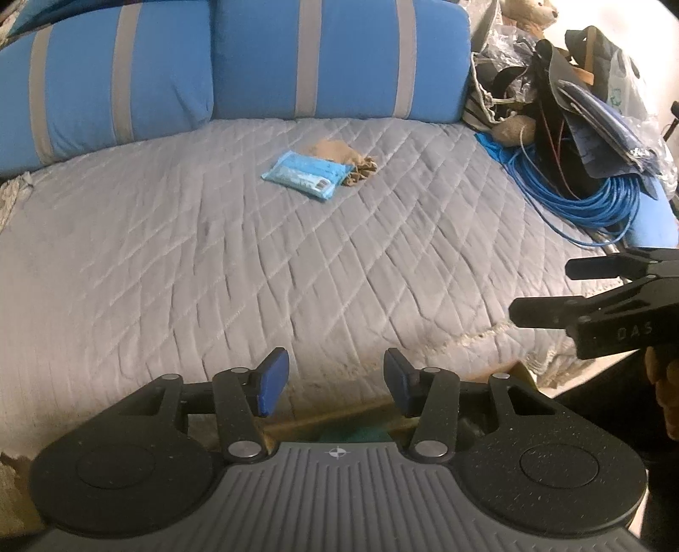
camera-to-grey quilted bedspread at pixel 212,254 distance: 35.1 centimeters
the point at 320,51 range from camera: 51.5 centimeters
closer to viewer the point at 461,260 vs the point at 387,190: the point at 461,260
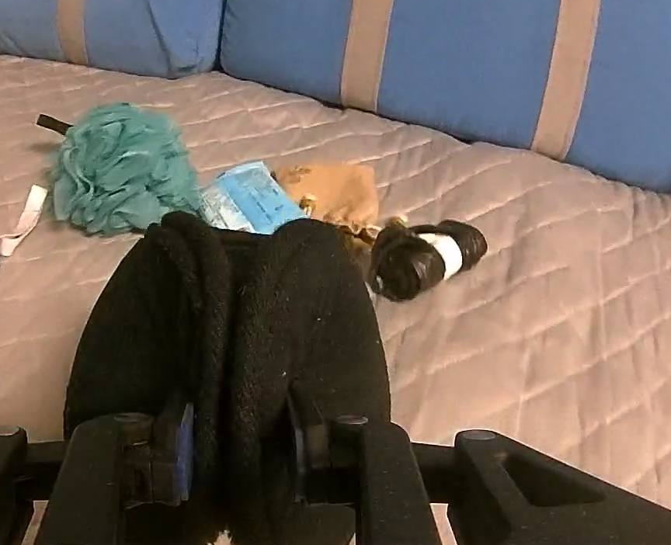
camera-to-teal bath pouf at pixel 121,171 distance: 40.7 centimeters
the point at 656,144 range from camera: 56.0 centimeters
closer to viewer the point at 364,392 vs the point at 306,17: the point at 364,392
